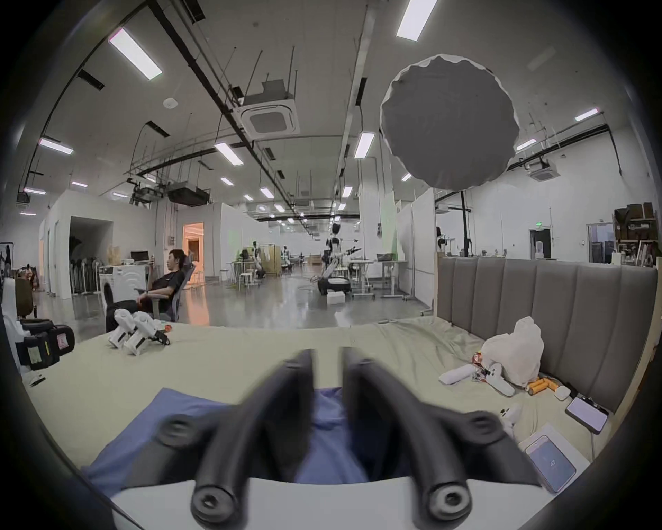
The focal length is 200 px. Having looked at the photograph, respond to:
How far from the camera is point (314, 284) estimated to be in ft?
17.84

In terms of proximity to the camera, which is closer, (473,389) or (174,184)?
(473,389)

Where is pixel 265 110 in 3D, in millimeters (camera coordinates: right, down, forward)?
(-1071, -2507, 2442)

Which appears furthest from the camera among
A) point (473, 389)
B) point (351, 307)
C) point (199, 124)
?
point (199, 124)

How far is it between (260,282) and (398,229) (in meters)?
4.40

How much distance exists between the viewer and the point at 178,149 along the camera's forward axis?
4.31 metres

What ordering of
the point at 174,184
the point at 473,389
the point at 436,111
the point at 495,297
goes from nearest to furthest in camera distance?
the point at 473,389
the point at 495,297
the point at 436,111
the point at 174,184

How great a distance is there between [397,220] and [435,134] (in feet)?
11.12

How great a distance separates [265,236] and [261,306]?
4.32 meters

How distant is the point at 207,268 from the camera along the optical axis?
6116 millimetres

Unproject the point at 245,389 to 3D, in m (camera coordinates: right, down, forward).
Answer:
(-0.257, 0.373, 0.477)

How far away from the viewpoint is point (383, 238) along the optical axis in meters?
4.48

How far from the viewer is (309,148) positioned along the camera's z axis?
240.00 inches

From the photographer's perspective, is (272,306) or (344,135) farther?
(344,135)

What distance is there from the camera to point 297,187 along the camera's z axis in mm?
7748

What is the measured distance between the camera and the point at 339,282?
4.05m

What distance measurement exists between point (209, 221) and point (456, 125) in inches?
293.57

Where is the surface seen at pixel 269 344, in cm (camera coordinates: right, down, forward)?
(-27.9, 36.1, 82.1)

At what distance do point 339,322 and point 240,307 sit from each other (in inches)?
80.16

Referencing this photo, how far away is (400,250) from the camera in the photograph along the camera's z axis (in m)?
3.73

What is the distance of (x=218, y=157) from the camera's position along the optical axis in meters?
5.52

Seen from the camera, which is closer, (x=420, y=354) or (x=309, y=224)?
(x=420, y=354)

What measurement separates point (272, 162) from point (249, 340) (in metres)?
7.43
